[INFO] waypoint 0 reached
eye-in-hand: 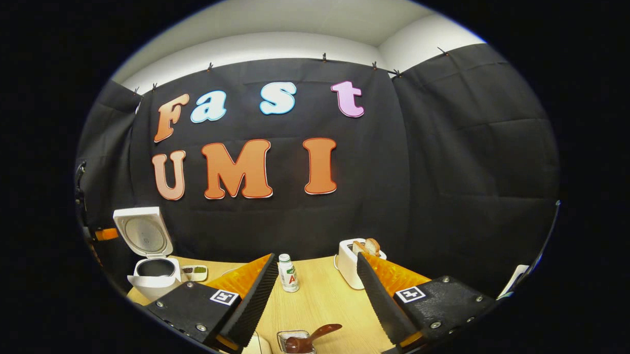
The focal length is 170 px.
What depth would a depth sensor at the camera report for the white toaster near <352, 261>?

46.2 centimeters

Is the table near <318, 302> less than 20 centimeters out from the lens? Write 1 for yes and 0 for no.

0

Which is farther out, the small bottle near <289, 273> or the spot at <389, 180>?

the spot at <389, 180>

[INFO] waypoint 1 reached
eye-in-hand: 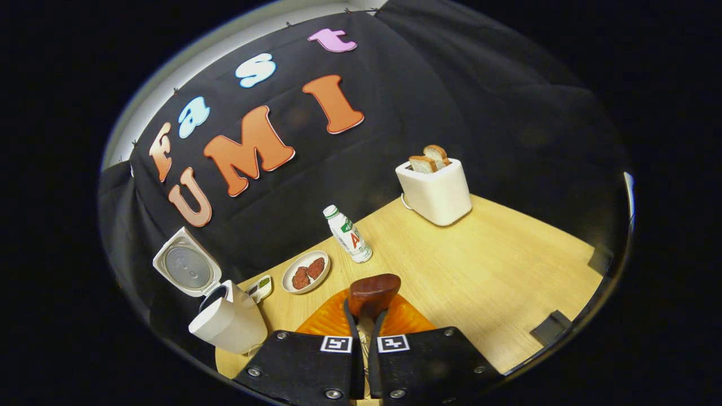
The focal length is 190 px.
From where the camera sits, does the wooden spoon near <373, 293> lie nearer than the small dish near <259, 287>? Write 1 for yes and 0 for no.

1

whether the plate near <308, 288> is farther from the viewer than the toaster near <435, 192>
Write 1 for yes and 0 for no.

1

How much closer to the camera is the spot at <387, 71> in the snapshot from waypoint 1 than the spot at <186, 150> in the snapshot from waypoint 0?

9.7 centimeters

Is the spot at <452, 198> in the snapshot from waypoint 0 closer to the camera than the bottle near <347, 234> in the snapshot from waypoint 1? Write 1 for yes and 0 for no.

0

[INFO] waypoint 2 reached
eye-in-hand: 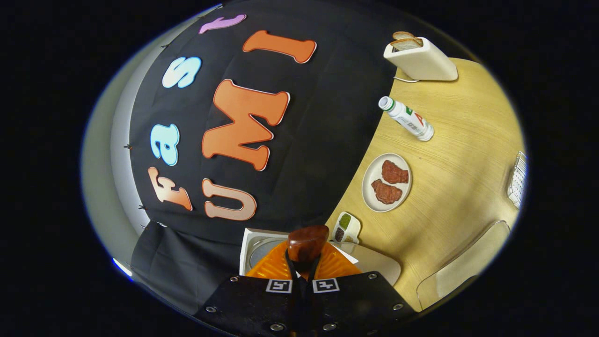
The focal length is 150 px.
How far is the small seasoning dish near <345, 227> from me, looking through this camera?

58.6 centimeters

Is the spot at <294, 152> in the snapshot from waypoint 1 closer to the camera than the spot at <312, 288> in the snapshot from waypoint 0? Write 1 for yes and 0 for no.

0

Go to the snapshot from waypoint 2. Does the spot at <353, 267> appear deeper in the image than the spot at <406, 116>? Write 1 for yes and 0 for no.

0

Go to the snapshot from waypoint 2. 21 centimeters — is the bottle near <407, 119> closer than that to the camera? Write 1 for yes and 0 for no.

0

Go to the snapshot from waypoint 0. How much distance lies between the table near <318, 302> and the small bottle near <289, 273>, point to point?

16.4 centimeters

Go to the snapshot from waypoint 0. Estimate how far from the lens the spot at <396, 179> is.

89.1 centimeters

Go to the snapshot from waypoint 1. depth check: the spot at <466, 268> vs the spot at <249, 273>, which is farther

the spot at <249, 273>

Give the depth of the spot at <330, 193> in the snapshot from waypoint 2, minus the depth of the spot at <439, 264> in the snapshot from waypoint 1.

42.2 centimeters

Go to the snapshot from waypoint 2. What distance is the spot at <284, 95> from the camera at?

51.0 centimeters

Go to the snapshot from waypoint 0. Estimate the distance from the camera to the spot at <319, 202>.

82.1 centimeters

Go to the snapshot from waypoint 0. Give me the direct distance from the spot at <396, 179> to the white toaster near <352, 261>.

63.9 centimeters

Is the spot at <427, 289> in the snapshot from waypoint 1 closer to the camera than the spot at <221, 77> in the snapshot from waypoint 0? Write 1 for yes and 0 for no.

1

